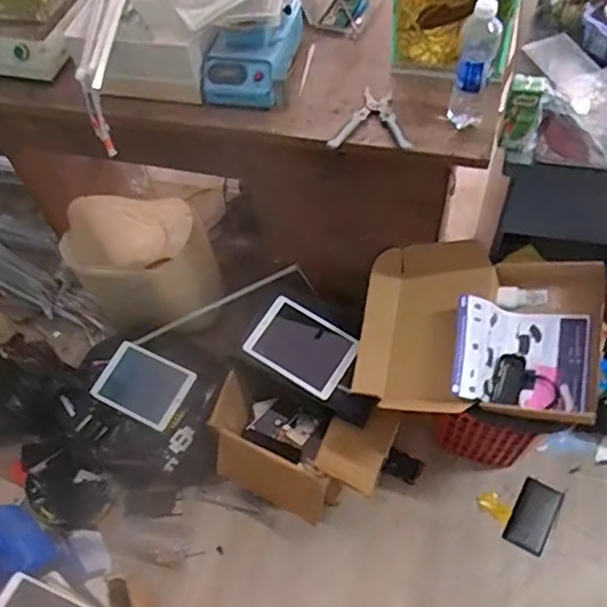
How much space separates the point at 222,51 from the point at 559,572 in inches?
51.37

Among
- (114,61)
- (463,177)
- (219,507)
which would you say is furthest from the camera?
(463,177)

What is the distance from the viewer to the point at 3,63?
1218 millimetres

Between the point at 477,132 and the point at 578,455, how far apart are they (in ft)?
2.80

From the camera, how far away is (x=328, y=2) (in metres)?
1.29

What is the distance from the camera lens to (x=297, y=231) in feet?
4.59

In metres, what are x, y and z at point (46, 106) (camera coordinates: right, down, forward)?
(-0.545, -0.417, 1.299)

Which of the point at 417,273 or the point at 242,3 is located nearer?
the point at 242,3

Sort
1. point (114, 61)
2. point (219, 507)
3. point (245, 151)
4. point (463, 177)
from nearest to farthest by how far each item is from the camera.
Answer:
point (114, 61), point (245, 151), point (219, 507), point (463, 177)

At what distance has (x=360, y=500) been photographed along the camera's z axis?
1481 millimetres

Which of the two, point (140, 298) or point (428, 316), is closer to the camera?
point (428, 316)

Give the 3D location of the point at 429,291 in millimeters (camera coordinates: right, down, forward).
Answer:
(268, -23, 1298)

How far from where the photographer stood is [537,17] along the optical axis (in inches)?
48.57

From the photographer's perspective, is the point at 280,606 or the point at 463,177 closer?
the point at 280,606

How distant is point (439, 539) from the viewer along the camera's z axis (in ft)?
4.56

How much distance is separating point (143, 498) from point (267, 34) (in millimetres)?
1082

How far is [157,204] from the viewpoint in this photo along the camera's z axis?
154.9 cm

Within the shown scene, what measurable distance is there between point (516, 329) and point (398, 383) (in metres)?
0.26

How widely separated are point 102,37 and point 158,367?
73.7cm

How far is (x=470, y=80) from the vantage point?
3.253 feet

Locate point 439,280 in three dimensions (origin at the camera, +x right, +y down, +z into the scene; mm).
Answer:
(288, -47, 1292)

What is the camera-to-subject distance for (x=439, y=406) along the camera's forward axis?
116.8 centimetres

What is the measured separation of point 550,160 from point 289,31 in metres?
0.52
